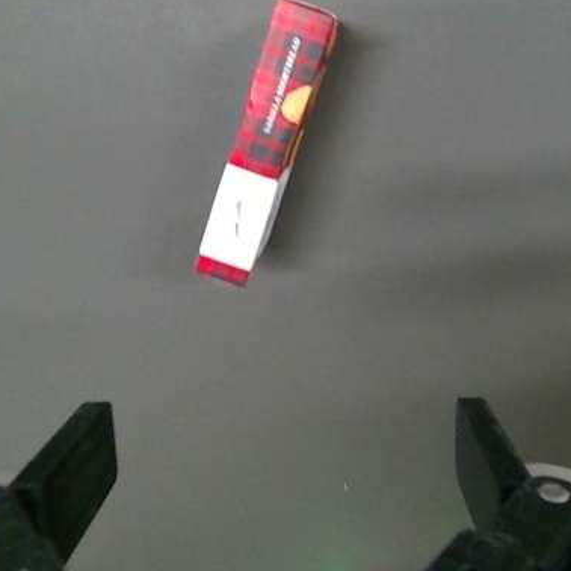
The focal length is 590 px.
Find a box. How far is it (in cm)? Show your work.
Location: (301, 33)
Endpoints: (223, 280), (311, 5)
Span in pixels = √((311 - 223)² + (280 - 5)²) = 289 px
Physical span ≈ 20.7 cm
Depth = focal length · physical span / span in pixels = 590 · 20.7 / 289 = 42.3 cm
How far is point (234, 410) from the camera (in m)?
0.590
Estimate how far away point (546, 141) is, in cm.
50.0
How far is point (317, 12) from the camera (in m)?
0.388
